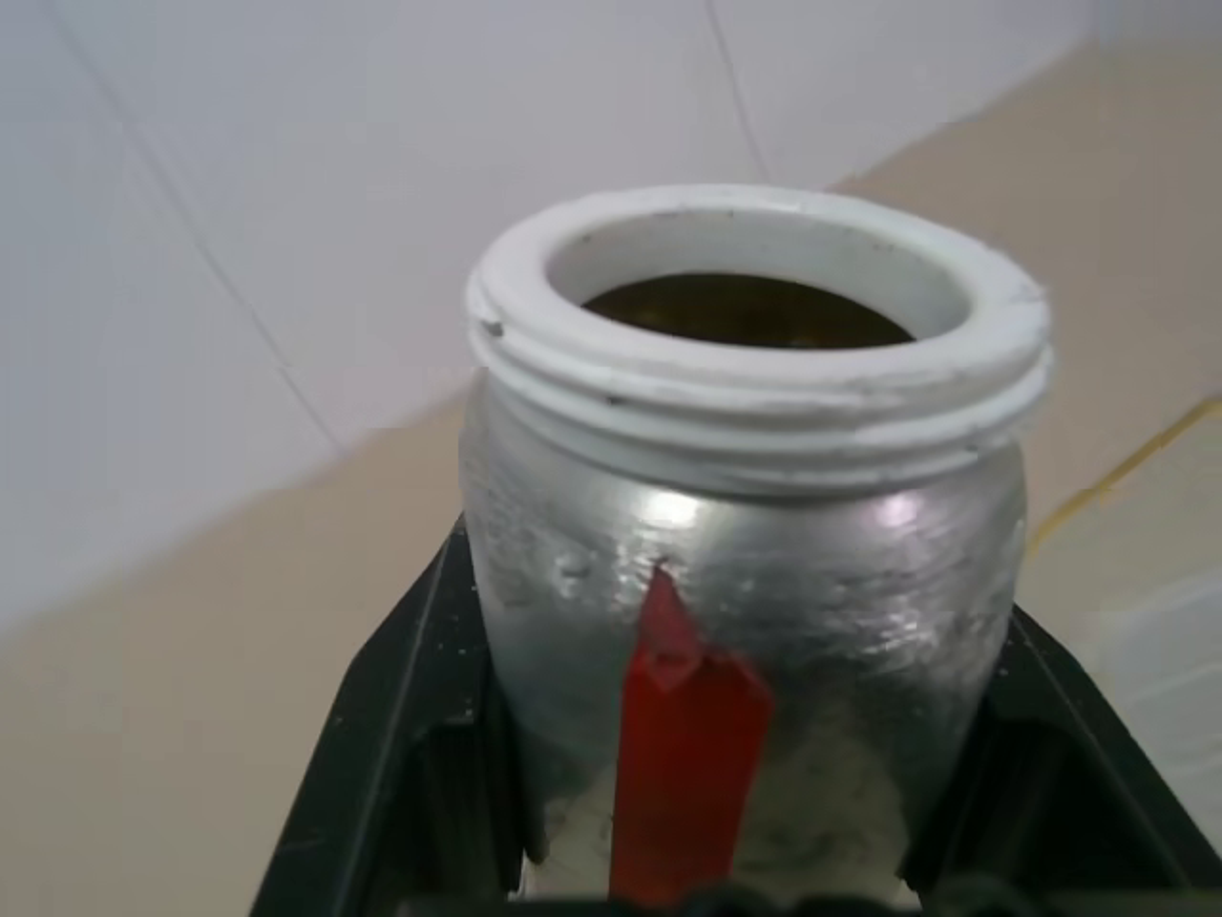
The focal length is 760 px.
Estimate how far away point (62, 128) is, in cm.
41.3
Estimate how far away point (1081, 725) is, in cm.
6.1
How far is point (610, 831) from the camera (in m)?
0.062
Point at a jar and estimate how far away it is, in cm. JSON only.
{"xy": [825, 497], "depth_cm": 5.3}
